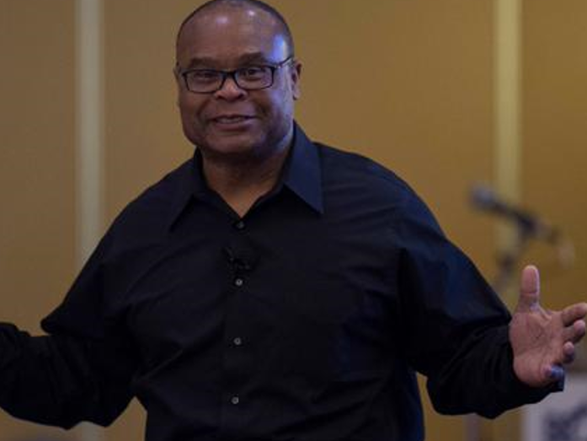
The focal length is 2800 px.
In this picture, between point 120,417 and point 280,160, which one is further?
point 120,417

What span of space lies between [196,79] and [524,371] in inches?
35.2

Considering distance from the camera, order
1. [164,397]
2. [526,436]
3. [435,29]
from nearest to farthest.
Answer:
[164,397] → [526,436] → [435,29]

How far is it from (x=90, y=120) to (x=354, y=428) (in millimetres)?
7371

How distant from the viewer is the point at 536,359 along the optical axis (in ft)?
15.1

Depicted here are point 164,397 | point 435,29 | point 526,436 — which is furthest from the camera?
point 435,29

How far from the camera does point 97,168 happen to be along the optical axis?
39.8 feet

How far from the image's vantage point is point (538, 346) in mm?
4657

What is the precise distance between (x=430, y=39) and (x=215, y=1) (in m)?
6.87

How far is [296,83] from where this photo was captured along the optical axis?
5.30m

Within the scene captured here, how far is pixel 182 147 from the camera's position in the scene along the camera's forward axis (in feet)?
39.6

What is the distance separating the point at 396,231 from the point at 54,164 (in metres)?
7.17

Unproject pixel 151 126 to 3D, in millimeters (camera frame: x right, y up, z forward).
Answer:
(-615, 408, 12089)

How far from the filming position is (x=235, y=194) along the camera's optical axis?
5.25 meters

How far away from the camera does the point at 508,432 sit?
11454mm

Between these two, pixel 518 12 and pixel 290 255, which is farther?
pixel 518 12

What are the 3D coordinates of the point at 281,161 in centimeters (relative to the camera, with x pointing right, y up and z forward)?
(-2, 11, 525)

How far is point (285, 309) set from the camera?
16.3ft

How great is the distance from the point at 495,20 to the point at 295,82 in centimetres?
677

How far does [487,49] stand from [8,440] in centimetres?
268

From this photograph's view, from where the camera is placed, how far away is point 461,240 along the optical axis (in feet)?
39.2

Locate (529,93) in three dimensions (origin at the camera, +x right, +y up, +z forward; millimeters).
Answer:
(1013, 546, 12042)
